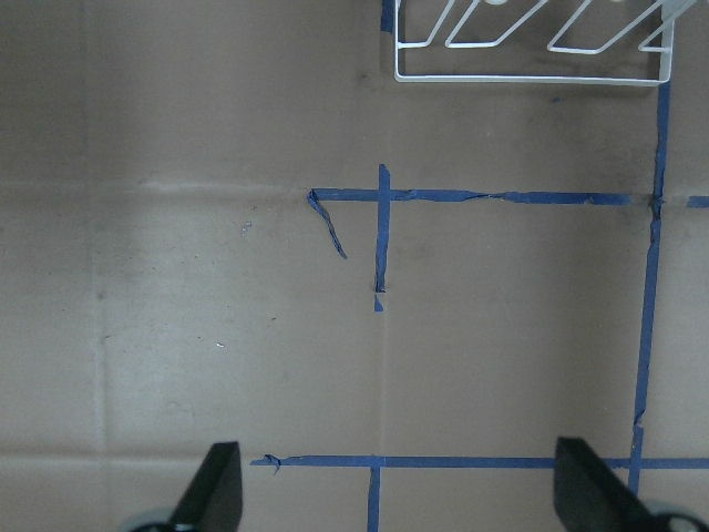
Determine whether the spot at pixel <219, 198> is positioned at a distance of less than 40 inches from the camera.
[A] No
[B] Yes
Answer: [B]
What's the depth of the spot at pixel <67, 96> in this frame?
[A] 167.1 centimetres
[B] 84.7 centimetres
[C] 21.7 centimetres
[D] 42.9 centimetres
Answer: [D]
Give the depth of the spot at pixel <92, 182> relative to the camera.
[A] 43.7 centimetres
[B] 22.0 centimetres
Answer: [A]
